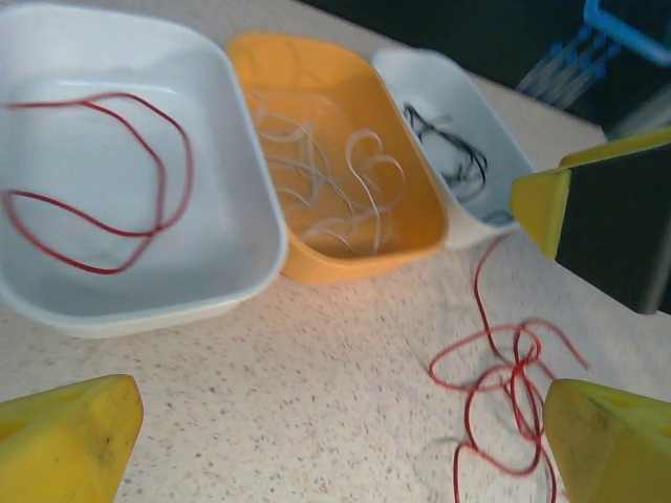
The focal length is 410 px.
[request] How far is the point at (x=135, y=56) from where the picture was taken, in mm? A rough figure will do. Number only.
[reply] 335
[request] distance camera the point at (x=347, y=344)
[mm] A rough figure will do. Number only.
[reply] 333
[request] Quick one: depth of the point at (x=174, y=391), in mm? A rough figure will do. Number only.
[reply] 263
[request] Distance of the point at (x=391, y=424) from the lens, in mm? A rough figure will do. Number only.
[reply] 316
